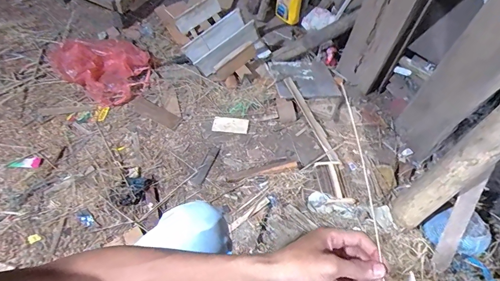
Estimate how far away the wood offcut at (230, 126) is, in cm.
108.9
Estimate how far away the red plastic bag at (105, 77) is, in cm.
115.6
